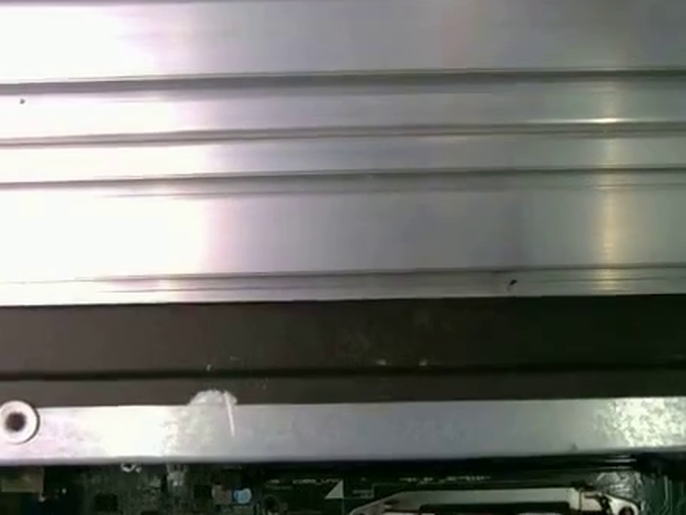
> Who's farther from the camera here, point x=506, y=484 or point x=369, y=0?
Point x=369, y=0.
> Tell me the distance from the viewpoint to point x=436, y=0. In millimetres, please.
Approx. 243 mm.
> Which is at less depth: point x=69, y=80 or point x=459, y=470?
Point x=459, y=470.
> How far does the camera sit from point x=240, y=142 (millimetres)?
Approx. 240 mm.
